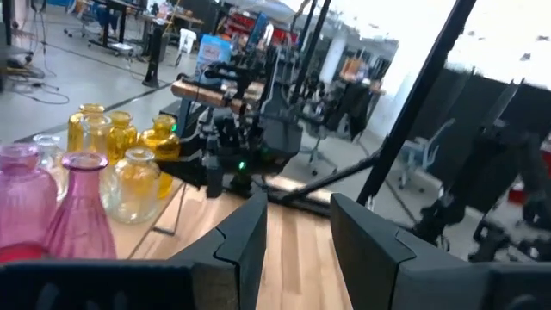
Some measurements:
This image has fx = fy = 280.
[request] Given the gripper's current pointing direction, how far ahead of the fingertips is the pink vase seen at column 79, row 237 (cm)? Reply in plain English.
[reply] Close to 11.4 cm.
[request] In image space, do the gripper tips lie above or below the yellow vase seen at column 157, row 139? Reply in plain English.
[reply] In the photo, the gripper tips are below the yellow vase seen at column 157, row 139.
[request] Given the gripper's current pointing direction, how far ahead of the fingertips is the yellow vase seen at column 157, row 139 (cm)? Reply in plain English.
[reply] Close to 30.9 cm.
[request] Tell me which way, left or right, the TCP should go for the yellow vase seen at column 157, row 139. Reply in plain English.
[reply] Left, as far as I can tell.
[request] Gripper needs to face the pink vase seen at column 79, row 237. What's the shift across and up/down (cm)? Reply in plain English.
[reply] Correction is 19.0 cm to the left and 9.8 cm down.
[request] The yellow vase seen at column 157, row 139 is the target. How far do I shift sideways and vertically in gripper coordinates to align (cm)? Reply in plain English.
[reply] The alignment correction needed for the yellow vase seen at column 157, row 139 in the end effector's frame is 19.2 cm to the left and 6.3 cm down.
